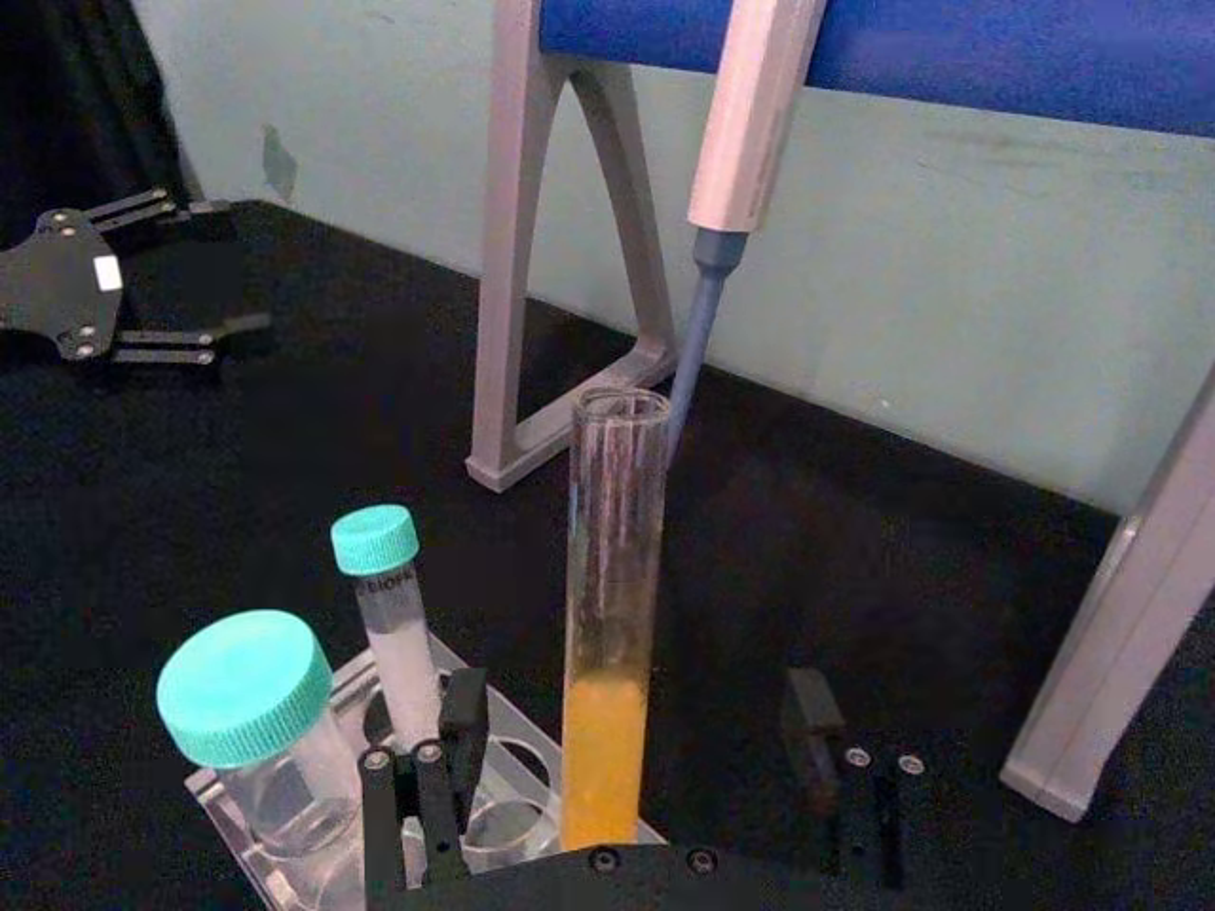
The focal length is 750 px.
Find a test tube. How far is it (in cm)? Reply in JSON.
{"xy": [617, 446], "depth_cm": 13.0}
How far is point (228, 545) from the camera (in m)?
0.370
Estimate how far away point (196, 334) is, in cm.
30.7
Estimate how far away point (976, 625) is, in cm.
31.5
